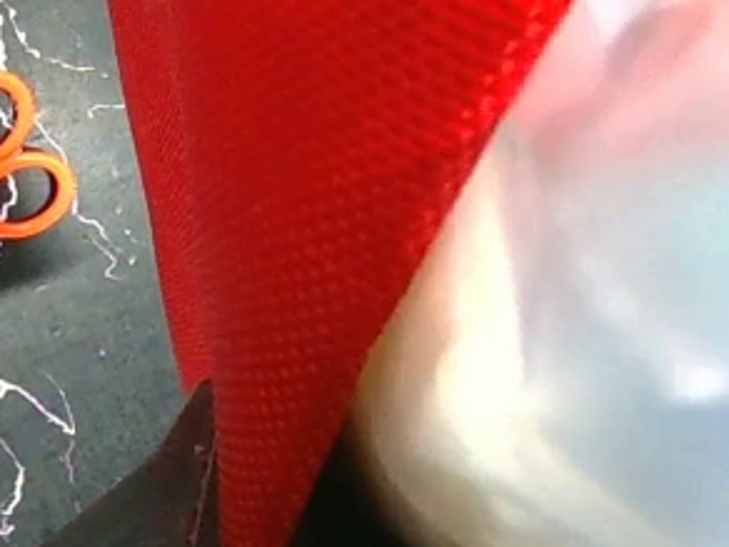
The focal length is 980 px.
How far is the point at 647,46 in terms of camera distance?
6.6 centimetres

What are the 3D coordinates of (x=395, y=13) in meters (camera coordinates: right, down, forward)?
(0.002, -0.018, 0.069)

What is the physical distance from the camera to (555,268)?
6.9 cm

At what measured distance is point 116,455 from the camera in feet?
0.991

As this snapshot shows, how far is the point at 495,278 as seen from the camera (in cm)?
7.0

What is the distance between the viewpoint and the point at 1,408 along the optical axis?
0.270m

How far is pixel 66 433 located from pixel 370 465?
0.232 metres

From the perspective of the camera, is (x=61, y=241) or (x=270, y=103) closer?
(x=270, y=103)

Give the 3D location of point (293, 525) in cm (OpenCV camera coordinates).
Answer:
(-0.6, 2.2, 8.6)

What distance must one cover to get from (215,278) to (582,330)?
32mm

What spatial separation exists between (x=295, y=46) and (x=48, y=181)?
0.201m

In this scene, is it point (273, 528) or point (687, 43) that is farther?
point (273, 528)

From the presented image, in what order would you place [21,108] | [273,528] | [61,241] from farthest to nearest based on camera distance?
[61,241]
[21,108]
[273,528]

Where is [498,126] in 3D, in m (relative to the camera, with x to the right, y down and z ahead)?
(0.009, -0.010, 0.068)

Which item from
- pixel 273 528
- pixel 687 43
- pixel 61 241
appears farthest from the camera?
pixel 61 241

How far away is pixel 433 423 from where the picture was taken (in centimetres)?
7.1

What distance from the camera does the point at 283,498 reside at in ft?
0.270

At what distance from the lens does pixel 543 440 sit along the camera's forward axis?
0.071 meters

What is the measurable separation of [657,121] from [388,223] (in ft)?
0.063

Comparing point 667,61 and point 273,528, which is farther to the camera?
point 273,528

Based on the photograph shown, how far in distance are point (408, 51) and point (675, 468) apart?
35 millimetres

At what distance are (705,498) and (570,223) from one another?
0.022 meters

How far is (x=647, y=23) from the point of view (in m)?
0.066
